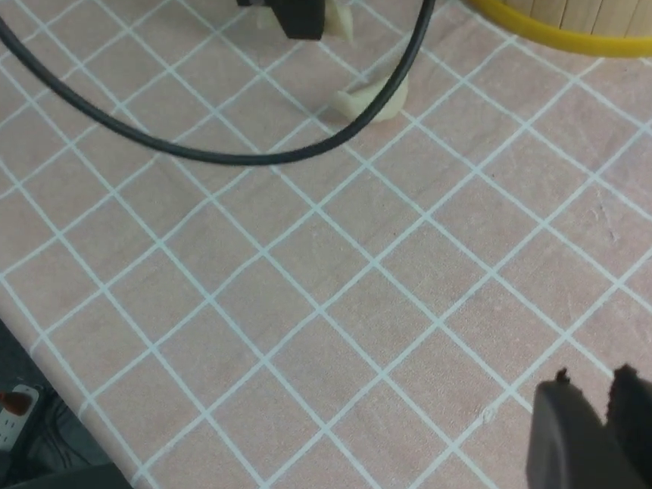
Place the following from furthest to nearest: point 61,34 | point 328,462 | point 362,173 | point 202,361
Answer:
1. point 61,34
2. point 362,173
3. point 202,361
4. point 328,462

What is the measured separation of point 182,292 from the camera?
0.382 metres

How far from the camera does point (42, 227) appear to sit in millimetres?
413

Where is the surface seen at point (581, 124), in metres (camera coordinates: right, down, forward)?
(0.145, -0.068, 0.395)

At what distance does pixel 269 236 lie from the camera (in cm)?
39.0

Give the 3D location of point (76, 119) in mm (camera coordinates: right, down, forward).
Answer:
(-161, -81, 446)

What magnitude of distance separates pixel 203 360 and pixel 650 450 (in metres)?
0.295

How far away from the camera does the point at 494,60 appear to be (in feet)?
1.384

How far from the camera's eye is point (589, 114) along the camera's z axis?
398 millimetres

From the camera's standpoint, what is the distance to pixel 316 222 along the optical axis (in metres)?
0.390

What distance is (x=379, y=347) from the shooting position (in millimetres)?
354

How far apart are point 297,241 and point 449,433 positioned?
0.433 ft

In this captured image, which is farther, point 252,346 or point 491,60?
point 491,60

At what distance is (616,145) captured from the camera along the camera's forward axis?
15.24 inches

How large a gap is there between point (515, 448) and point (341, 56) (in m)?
0.257

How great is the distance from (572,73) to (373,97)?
0.117 meters

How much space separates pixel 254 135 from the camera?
0.421 m

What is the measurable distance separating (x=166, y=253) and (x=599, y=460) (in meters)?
0.332

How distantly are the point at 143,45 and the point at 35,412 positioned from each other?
0.935 meters

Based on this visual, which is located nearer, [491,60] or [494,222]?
[494,222]

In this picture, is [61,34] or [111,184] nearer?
[111,184]

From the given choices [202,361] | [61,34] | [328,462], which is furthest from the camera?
[61,34]

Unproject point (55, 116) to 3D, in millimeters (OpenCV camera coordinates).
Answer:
(-175, -83, 449)
